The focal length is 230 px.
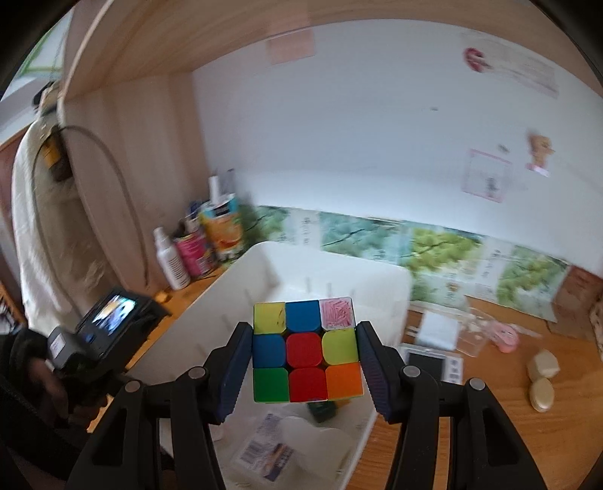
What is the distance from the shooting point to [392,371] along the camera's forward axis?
0.08m

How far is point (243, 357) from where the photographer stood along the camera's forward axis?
0.10 meters

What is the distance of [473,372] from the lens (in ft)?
0.74

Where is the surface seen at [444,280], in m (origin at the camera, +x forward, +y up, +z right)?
(0.376, -0.027, 0.257)

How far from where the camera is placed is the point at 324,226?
0.44 metres

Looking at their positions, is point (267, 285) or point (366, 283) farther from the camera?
point (267, 285)

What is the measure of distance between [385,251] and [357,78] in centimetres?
30.2

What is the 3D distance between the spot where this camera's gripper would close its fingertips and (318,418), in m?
0.16

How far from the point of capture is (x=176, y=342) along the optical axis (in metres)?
0.24

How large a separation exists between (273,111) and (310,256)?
0.27 m

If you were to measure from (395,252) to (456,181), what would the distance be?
0.17 meters

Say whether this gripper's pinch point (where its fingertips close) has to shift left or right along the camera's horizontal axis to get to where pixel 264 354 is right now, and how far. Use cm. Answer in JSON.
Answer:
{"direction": "left", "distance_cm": 2.1}

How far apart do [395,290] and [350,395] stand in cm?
23.4

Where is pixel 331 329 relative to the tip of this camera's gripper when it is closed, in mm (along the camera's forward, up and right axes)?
(-16, 5, 12)

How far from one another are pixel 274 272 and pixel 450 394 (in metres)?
0.35

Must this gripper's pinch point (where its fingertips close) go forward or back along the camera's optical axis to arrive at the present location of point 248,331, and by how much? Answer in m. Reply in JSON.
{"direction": "back", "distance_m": 0.022}

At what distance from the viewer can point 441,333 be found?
0.849ft

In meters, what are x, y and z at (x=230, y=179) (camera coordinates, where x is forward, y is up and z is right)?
(0.473, 0.191, -0.164)

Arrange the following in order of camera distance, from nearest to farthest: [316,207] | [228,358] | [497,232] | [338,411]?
1. [228,358]
2. [338,411]
3. [497,232]
4. [316,207]

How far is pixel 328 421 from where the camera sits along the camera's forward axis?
21.7cm

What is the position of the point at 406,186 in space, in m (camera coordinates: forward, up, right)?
(0.325, 0.124, 0.159)

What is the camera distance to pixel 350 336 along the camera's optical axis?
0.363 ft

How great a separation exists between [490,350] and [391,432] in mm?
193

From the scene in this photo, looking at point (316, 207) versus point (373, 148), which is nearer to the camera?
point (373, 148)

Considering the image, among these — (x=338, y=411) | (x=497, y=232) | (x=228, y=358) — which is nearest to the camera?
(x=228, y=358)

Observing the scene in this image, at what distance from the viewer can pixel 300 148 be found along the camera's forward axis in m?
0.37
